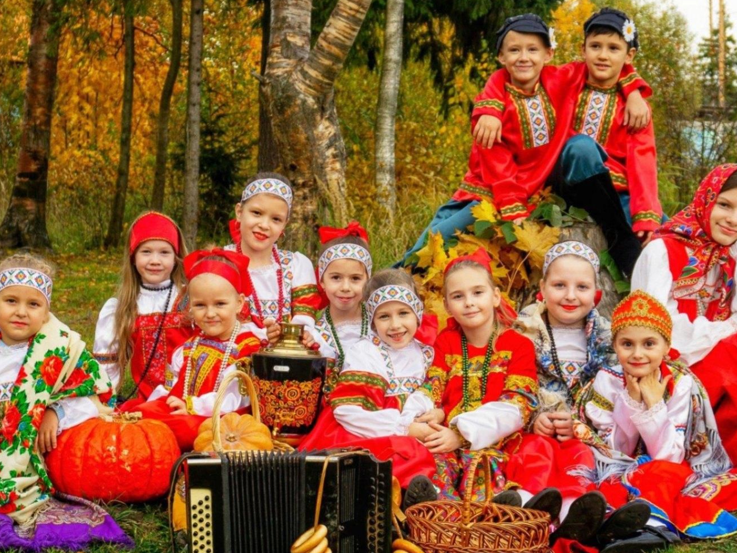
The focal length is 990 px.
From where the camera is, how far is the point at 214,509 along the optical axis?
3659 mm

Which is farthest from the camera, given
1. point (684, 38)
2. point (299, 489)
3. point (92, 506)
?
point (684, 38)

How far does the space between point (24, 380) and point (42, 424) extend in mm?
261

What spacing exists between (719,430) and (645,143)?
1.81 metres

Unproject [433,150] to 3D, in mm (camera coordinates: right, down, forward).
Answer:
(1129, -2172, 17186)

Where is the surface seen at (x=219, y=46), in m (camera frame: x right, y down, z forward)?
(-2.84, -4.40, 19.04)

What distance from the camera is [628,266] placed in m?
6.15

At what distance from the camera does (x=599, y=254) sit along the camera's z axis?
6176 millimetres

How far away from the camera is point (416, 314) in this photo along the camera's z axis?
201 inches

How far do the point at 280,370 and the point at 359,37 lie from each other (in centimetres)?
932

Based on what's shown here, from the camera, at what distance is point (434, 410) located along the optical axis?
16.1 feet

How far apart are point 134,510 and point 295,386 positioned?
1.00m

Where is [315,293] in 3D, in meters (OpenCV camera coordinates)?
(-0.31, 0.10, 5.77)

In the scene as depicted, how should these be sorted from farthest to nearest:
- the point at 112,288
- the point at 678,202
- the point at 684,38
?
the point at 684,38, the point at 112,288, the point at 678,202

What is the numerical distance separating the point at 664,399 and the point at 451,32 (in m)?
11.0

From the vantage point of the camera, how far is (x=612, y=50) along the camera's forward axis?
5930 mm

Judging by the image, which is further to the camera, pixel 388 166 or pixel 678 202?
pixel 388 166

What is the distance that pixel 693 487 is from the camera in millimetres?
4907

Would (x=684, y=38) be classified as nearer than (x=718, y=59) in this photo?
No

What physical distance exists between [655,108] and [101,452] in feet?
28.6

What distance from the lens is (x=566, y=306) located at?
511cm

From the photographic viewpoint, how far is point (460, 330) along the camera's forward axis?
16.8 feet
